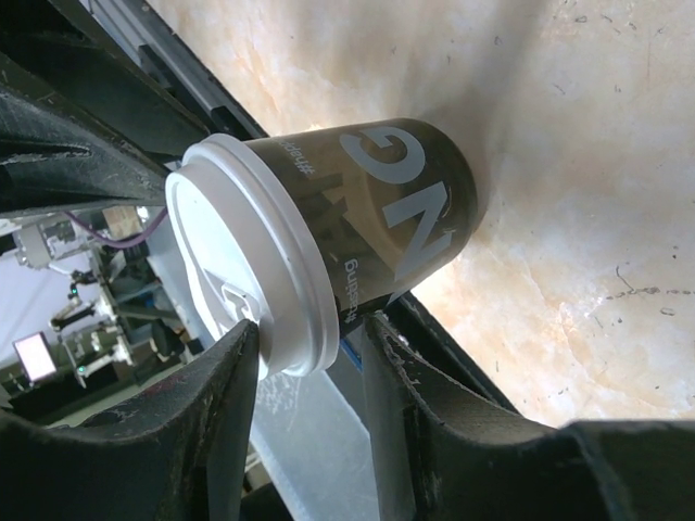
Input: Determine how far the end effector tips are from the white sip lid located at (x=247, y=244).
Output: 4 centimetres.
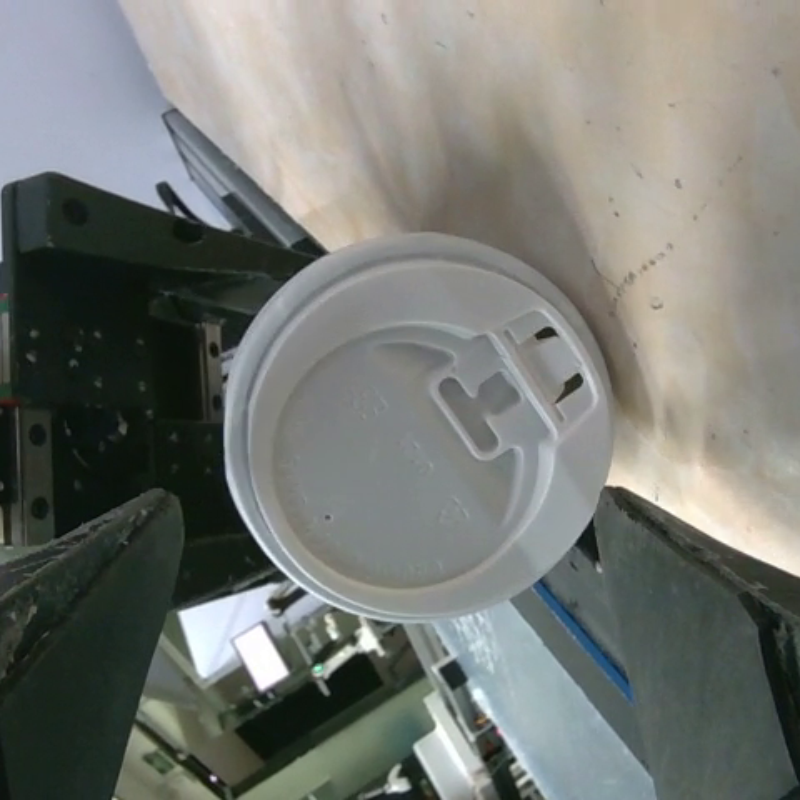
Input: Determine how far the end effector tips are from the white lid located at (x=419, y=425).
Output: 2 centimetres.
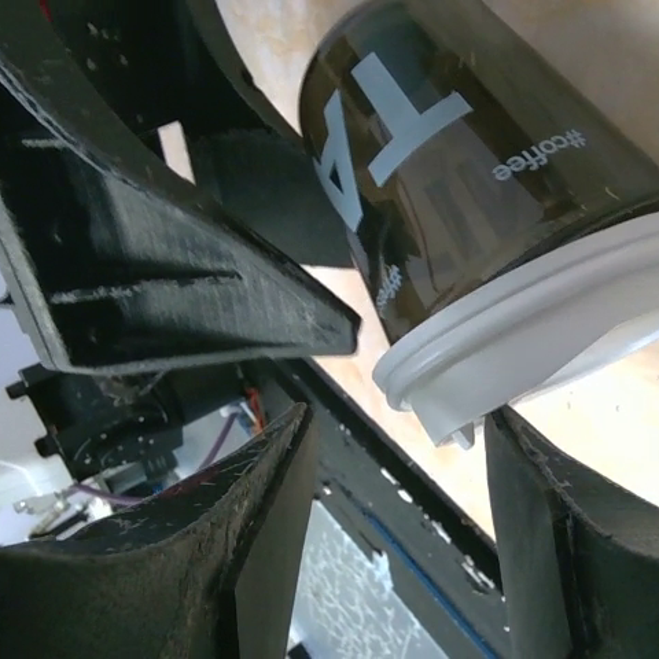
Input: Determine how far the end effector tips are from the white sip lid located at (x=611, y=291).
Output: 6 centimetres.
